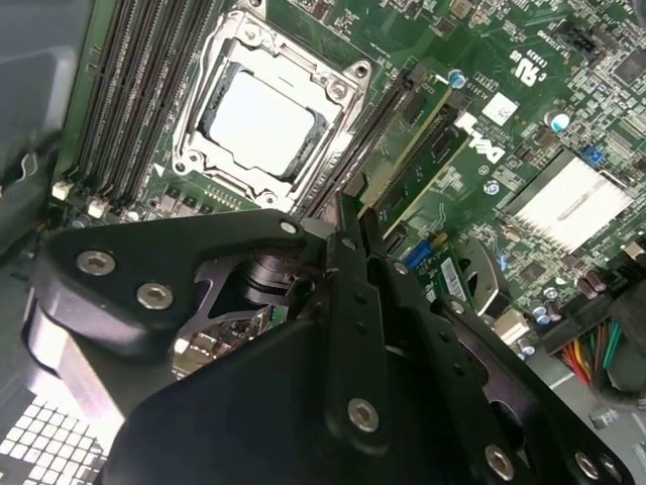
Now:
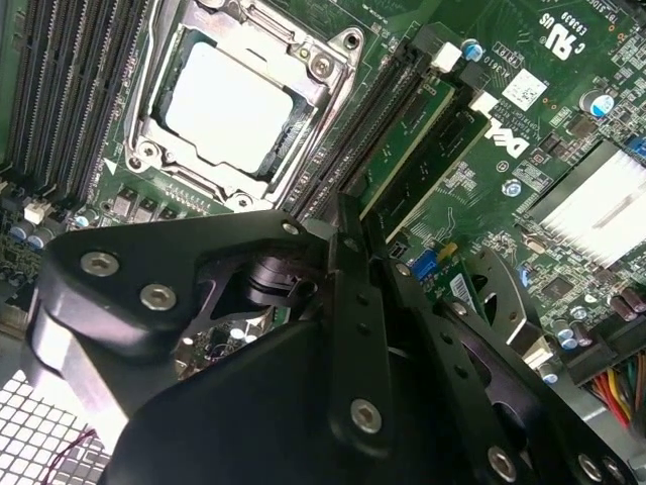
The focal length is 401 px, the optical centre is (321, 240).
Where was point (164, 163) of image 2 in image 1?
[205, 167]
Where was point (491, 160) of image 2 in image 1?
[474, 165]
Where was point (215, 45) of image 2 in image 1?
[252, 74]
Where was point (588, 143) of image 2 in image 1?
[553, 151]
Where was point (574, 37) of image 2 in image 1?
[538, 69]
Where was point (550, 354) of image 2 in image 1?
[526, 328]
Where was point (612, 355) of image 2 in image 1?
[577, 327]
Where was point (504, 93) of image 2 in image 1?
[483, 111]
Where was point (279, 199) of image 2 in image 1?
[299, 197]
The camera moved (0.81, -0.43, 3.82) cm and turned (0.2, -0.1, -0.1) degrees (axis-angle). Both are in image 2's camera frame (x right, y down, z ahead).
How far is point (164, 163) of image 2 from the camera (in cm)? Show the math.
Same point in image 1: (205, 167)
Lens distortion: small
Without the rotation = (205, 167) rotated by (-0.2, 0.1, 0.1) degrees = (206, 168)
Parallax in x = 206 − 164 = 42 px
Pixels from centre = 206 − 321 = -115 px
Depth = (focal length × move right − pixels from centre × move ahead) ÷ parallax = (401 × 0.81 − (-115) × 3.82) ÷ 42 = (324.81 − (-439.3)) ÷ 42 = 764.11 ÷ 42 = 18.2 cm
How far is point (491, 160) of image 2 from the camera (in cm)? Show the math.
Same point in image 1: (474, 165)
Lens distortion: small
Without the rotation = (474, 165) rotated by (-0.2, 0.1, 0.1) degrees = (475, 167)
Parallax in x = 475 − 491 = -16 px
Pixels from centre = 475 − 321 = 154 px
Depth = (focal length × move right − pixels from centre × move ahead) ÷ parallax = (401 × 0.81 − 154 × 3.82) ÷ (-16) = (324.81 − 588.28) ÷ (-16) = -263.47 ÷ (-16) = 16.5 cm
